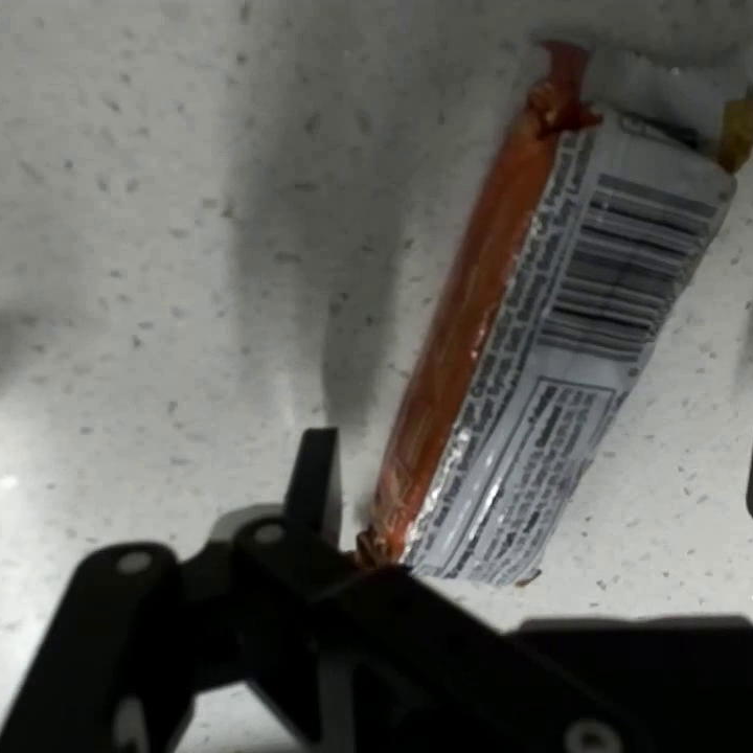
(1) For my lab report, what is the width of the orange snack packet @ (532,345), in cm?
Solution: 4.2
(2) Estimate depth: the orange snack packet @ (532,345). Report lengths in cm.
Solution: 13.8
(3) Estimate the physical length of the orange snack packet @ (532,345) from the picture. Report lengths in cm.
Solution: 10.9
